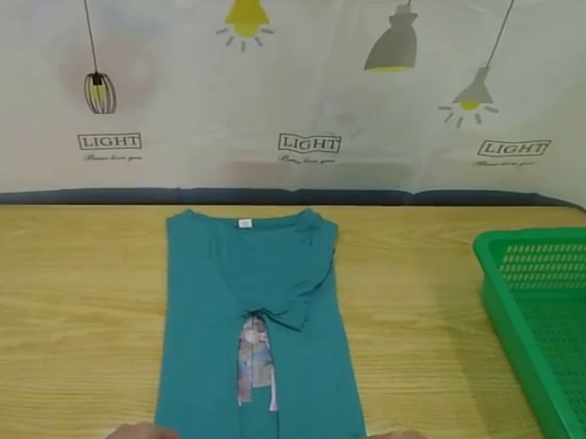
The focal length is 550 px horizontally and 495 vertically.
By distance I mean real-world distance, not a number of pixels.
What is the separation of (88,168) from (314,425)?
506 mm

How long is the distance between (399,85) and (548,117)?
8.31 inches

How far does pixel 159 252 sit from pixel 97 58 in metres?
0.31

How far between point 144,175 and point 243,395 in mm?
396

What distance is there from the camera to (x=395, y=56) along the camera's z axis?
712 mm

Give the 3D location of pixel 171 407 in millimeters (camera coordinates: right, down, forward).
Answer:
(-138, 237, 614)

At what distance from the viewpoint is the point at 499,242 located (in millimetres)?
721

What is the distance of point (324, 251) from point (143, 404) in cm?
33.7

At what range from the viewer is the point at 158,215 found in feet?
2.73

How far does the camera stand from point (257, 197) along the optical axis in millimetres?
890

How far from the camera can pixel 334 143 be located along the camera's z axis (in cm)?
81.9

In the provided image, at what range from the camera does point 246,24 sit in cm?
66.2

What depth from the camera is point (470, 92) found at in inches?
30.47

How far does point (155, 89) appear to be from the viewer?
28.06 inches

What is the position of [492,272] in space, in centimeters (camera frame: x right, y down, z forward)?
(22.2, 6.7, 68.6)

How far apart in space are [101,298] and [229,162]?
0.968 ft

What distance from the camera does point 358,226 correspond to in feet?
2.81

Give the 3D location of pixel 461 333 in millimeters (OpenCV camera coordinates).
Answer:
(203, 157, 742)
